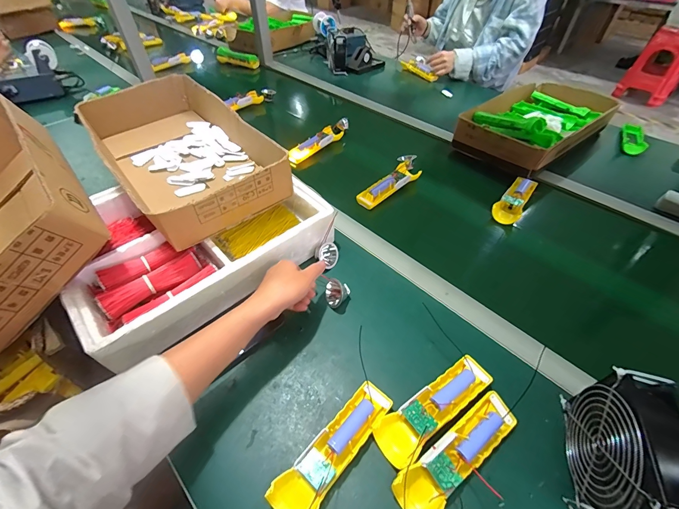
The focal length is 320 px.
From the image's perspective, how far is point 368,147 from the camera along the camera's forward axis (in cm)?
145.6

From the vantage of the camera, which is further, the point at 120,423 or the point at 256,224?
the point at 256,224

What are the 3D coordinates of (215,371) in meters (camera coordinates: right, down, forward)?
(-0.137, 0.129, 0.355)

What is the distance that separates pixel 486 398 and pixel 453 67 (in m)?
1.061

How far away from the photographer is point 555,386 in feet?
1.358

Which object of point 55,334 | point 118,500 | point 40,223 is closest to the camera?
point 118,500

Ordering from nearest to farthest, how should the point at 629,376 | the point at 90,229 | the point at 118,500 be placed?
the point at 118,500, the point at 629,376, the point at 90,229

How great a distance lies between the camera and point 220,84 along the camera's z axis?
125.6cm

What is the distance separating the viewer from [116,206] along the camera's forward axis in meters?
0.578

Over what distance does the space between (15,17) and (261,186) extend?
5.674 feet

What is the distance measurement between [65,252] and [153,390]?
221mm

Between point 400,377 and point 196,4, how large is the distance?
7.412 feet

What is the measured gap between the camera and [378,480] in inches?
13.83

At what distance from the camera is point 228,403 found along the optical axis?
41.0 centimetres

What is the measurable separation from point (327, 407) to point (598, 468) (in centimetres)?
28.2

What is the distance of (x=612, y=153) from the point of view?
0.825m

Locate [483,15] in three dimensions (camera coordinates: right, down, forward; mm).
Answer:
(492, -817, 1101)

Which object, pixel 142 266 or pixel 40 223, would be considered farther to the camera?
pixel 142 266

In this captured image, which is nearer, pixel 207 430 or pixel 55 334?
pixel 207 430

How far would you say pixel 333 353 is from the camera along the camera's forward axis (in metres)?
0.451

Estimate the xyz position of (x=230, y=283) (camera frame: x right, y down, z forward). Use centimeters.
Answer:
(-15.7, 4.3, 46.4)

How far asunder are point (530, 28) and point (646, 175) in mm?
573

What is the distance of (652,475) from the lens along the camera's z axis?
0.843 ft
